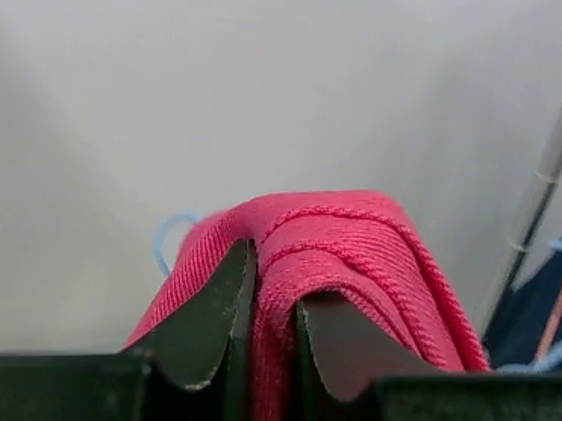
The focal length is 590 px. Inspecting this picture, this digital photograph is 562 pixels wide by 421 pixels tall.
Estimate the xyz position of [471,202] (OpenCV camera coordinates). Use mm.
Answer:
(238, -11, 744)

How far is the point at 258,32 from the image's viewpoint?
0.57m

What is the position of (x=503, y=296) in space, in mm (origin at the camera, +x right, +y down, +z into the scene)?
(233, 89, 630)

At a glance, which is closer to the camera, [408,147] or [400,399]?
[400,399]

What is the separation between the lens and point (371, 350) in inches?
3.22

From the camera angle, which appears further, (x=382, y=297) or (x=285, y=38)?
(x=285, y=38)

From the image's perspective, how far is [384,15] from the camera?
0.58 meters

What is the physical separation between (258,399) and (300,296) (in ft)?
0.06

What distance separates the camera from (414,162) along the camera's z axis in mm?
696

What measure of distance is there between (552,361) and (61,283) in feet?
1.80

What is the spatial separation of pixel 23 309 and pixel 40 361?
0.79 m

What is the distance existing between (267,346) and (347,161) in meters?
0.59

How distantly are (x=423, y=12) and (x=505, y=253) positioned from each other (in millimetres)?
257

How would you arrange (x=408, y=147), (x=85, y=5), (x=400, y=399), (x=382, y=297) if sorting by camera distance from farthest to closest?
(x=408, y=147) > (x=85, y=5) > (x=382, y=297) > (x=400, y=399)

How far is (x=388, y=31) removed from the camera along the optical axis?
1.942ft

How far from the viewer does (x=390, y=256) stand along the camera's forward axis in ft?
0.40

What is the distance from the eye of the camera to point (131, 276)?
29.15 inches

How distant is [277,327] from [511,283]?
0.57m

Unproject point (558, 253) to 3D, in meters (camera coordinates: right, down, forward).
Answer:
(0.272, 0.042, 0.587)

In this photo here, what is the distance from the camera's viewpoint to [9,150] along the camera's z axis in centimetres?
61.2

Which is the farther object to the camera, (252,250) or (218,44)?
(218,44)

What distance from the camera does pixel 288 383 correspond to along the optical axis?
104 mm

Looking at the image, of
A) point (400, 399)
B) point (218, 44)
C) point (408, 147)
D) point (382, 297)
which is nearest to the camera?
point (400, 399)
